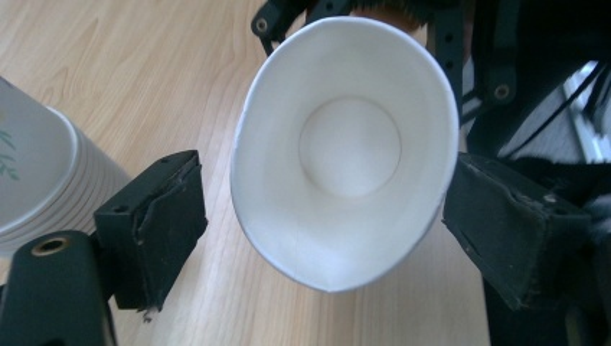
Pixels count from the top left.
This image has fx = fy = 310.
(1) Please report the distance between the lens and the spot at x=348, y=81.
1: 215 mm
2: 102 mm
Solution: 2: 102 mm
(2) Determine the distance from the spot at x=131, y=203 to the spot at x=348, y=81.
1: 46 mm
2: 113 mm
3: 72 mm
4: 29 mm
Solution: 3: 72 mm
(3) distance the spot at x=163, y=277 and the spot at x=343, y=242
1: 32 mm
2: 18 mm
3: 55 mm
4: 95 mm
Solution: 3: 55 mm
(4) What is the distance between the spot at x=116, y=67 and the spot at x=261, y=103, measured point to point?
1: 283 mm
2: 182 mm
Solution: 1: 283 mm
(5) the depth at the spot at x=261, y=103?
1: 316 mm
2: 575 mm
3: 173 mm
4: 95 mm
Solution: 4: 95 mm
(6) Is the spot at x=116, y=67 nearer the camera than the spot at x=163, y=277 is?
1: No
2: Yes
Solution: 1: No
(7) camera to the spot at x=500, y=182 distance pls
1: 77 mm
2: 40 mm
3: 11 mm
4: 21 mm
Solution: 1: 77 mm
